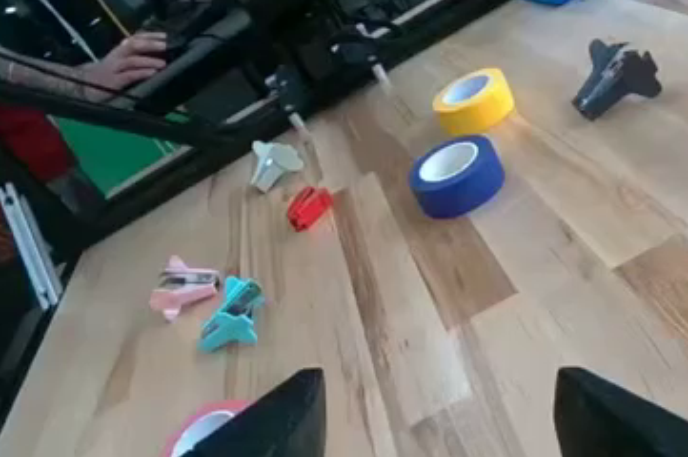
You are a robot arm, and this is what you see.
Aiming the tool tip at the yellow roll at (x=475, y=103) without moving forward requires six centimetres to the right and two centimetres up.
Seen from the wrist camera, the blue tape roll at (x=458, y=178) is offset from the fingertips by three centimetres to the right.
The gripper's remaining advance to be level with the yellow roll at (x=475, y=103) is thirty-nine centimetres.
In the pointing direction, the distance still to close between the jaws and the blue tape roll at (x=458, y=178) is thirty centimetres.
